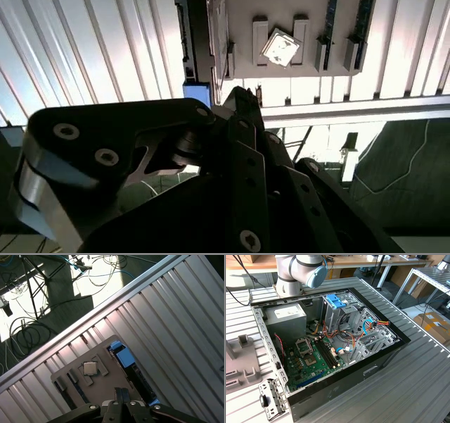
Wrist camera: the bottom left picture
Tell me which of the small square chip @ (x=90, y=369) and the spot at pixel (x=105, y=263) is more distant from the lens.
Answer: The spot at pixel (x=105, y=263) is the farther one.
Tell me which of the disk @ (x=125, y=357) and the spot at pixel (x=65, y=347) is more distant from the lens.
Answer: The spot at pixel (x=65, y=347) is the farther one.
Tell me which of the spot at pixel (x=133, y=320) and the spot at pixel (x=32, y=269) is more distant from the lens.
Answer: The spot at pixel (x=32, y=269) is the farther one.
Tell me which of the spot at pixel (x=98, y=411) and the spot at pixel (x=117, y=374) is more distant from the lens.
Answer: The spot at pixel (x=117, y=374) is the farther one.
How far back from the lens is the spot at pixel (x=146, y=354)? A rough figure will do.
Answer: That's 378 mm.
